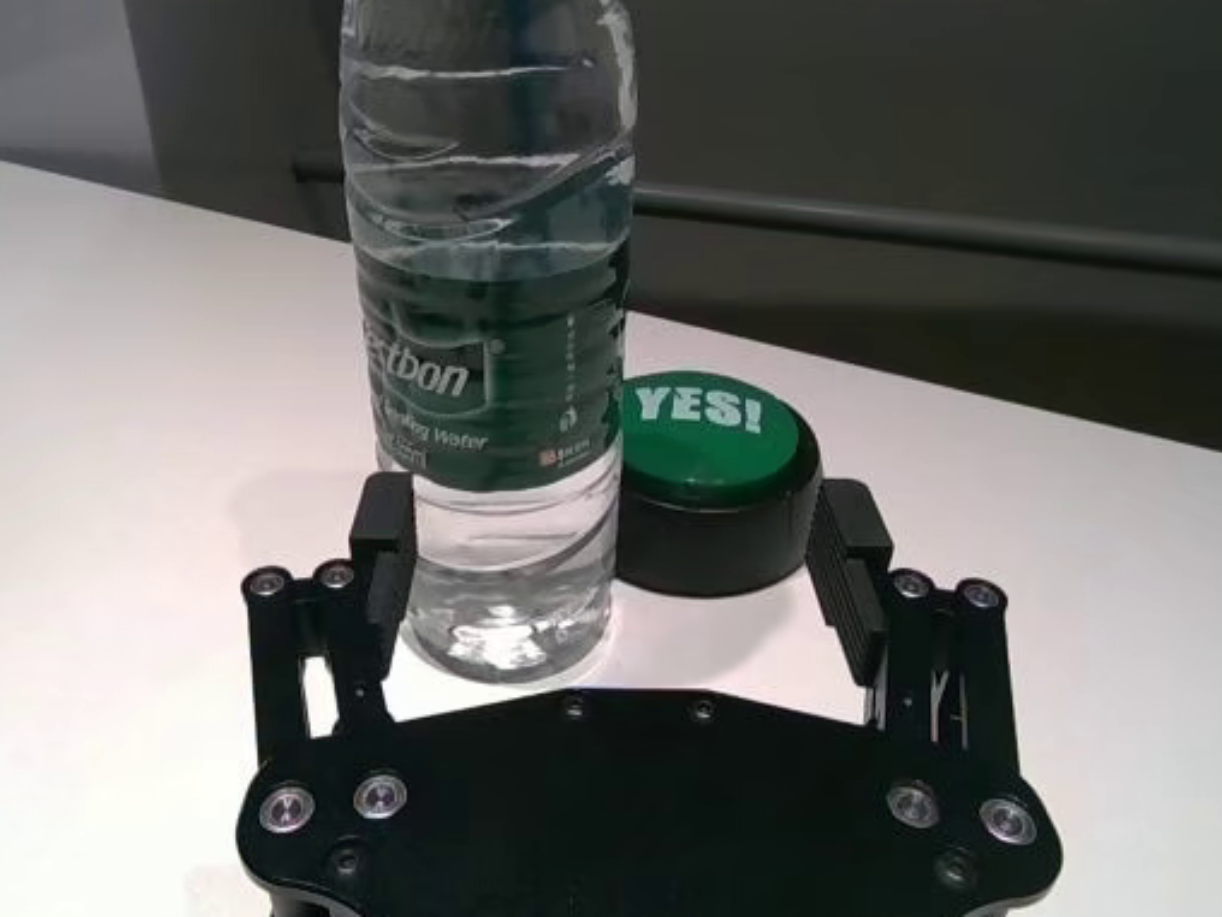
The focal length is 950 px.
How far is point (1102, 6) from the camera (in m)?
0.676
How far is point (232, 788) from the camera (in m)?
0.227
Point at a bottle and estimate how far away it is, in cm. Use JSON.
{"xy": [489, 85], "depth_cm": 16.0}
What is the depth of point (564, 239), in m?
0.184
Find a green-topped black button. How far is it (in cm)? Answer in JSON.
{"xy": [720, 482], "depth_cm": 27.7}
